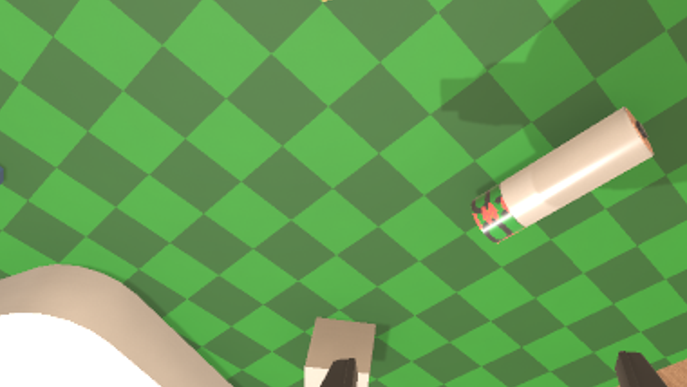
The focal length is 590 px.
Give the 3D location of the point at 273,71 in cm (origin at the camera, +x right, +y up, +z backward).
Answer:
(-2.5, 4.5, -22.8)

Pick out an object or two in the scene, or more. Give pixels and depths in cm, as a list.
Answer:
- block [338, 346]: 29.6 cm
- battery [563, 176]: 21.2 cm

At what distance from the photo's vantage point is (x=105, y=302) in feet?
0.99

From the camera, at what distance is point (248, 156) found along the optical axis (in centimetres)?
25.4

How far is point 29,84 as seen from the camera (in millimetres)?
249

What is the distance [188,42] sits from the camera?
0.744ft

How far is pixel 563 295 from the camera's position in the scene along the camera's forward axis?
0.904 ft

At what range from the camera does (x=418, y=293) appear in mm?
289

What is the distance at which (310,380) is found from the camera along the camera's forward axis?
0.29 meters

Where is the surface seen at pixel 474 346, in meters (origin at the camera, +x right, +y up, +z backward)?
(0.071, -0.083, -0.308)

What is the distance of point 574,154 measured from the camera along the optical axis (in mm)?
210
